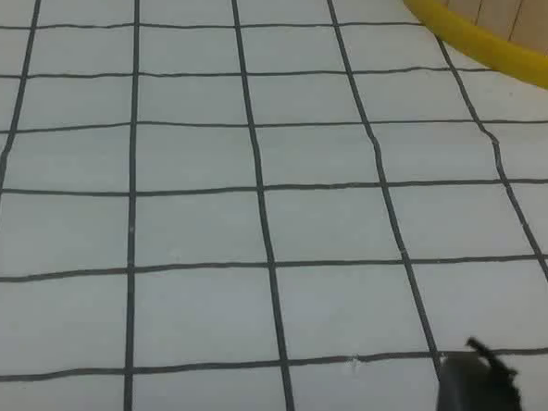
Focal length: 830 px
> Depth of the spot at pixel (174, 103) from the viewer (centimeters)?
Close to 36.5 cm.
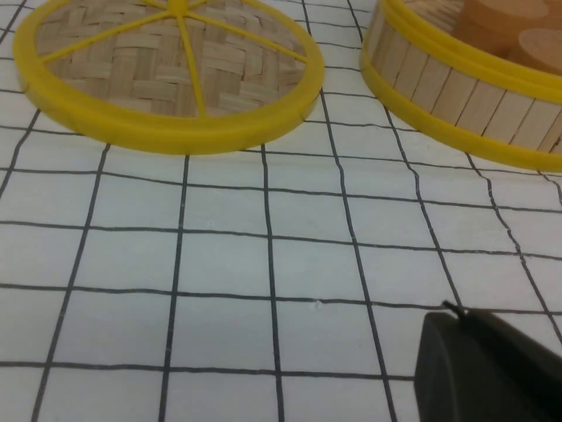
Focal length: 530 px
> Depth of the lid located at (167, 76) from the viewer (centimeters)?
Close to 35.2 cm.
